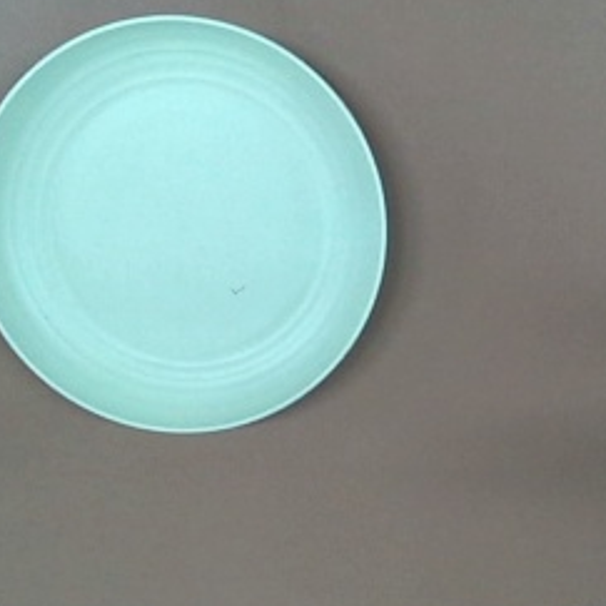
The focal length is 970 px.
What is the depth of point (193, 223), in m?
0.535
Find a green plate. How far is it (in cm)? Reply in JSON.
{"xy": [180, 225], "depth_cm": 53.5}
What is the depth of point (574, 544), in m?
0.570
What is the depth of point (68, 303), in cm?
54.3
